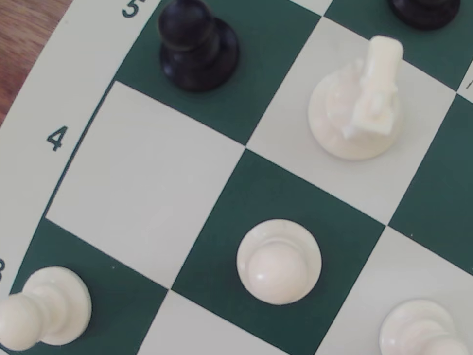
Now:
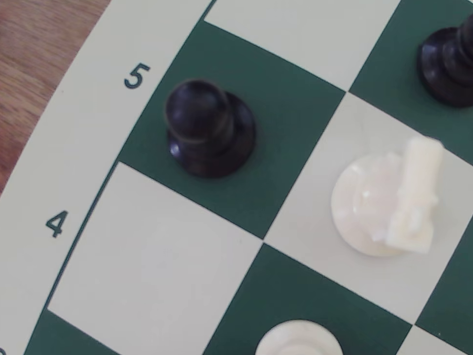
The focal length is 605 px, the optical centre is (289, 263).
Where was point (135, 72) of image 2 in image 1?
[132, 3]
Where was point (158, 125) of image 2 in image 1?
[152, 48]
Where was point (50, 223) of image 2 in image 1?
[51, 138]
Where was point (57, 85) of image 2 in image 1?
[60, 18]
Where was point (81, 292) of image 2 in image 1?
[77, 199]
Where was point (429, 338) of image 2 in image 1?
[402, 239]
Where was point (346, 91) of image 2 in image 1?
[322, 15]
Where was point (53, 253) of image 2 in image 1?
[52, 165]
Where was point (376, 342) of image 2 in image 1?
[350, 241]
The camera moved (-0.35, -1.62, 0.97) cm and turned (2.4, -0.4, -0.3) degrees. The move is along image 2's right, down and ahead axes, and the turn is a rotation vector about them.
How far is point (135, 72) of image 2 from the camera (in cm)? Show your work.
Same point in image 1: (132, 3)
Lens distortion: too large to triangulate
Estimated depth ≈ 12.4 cm
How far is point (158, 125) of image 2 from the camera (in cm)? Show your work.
Same point in image 1: (152, 48)
Lens distortion: too large to triangulate
Estimated depth ≈ 12.5 cm
